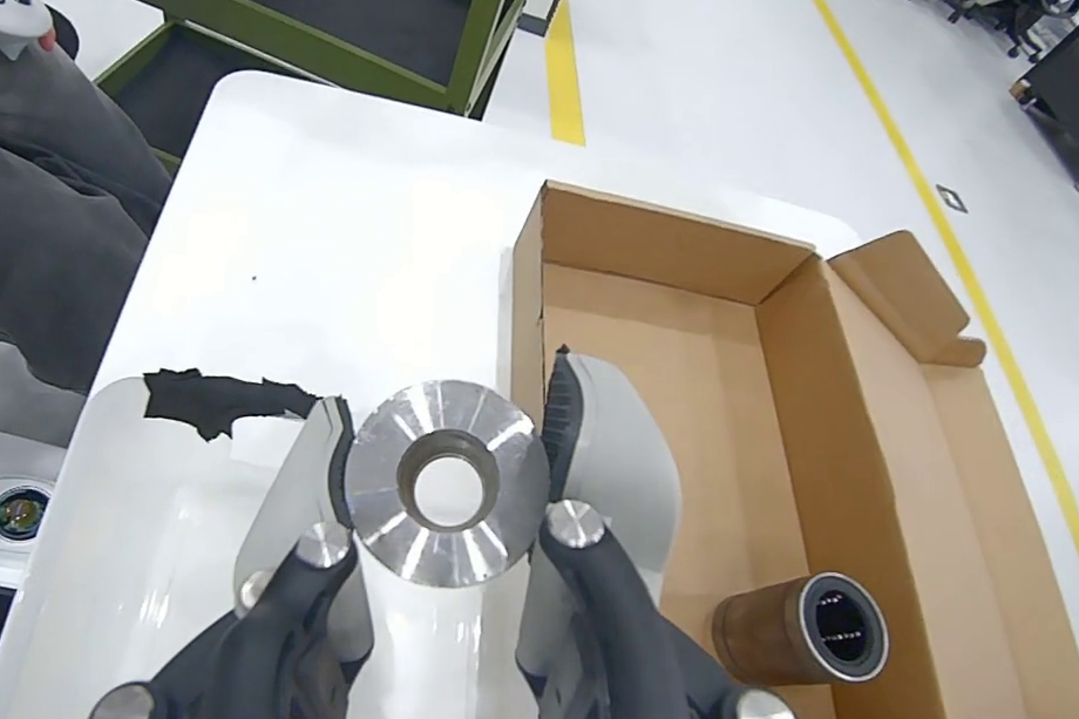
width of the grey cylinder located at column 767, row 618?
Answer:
I'd say 2.0 inches.
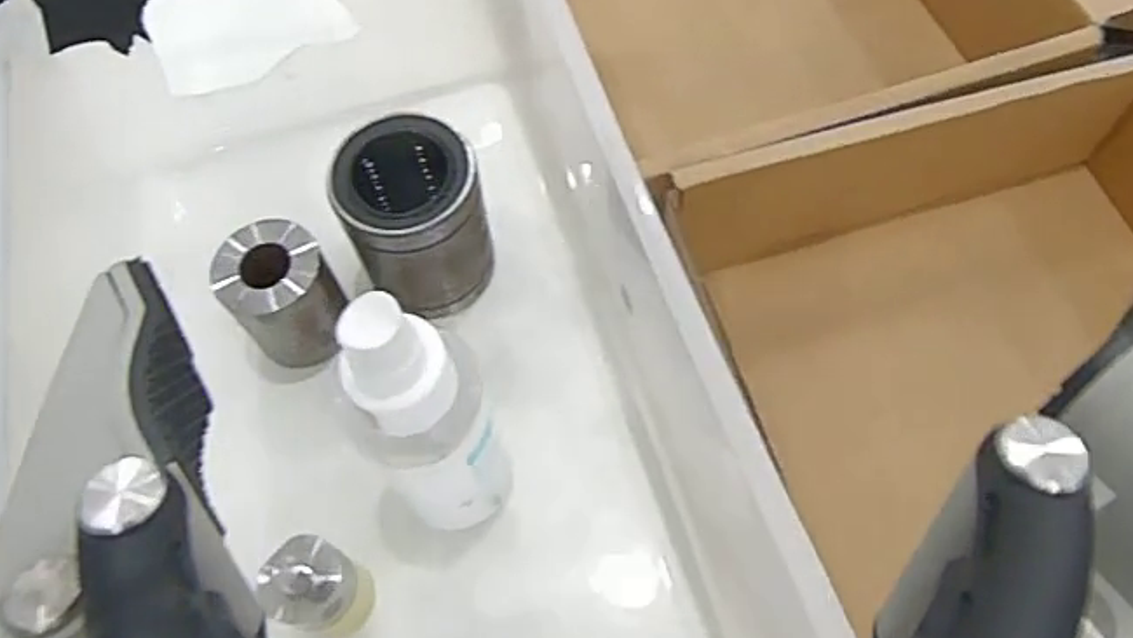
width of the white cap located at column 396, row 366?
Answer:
I'd say 1.1 inches.
